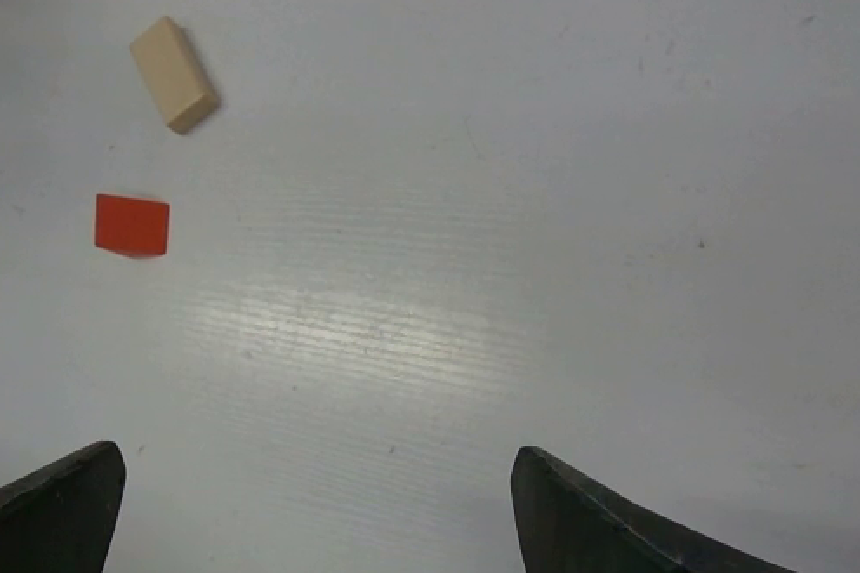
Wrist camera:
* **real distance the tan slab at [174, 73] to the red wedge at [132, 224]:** 85mm
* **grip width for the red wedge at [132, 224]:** 38mm
